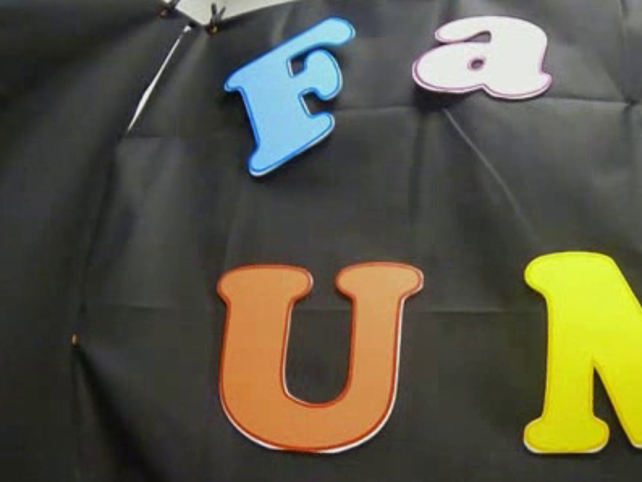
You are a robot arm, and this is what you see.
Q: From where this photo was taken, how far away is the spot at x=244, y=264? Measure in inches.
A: approximately 29.4 inches
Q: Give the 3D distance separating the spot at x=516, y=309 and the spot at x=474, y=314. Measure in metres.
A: approximately 0.054 metres
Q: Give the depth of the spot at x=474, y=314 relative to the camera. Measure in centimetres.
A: approximately 61.3 centimetres
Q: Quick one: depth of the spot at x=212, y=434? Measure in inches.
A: approximately 26.4 inches
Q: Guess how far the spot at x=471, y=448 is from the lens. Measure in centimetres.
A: approximately 55.5 centimetres
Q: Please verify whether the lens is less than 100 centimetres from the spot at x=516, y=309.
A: yep
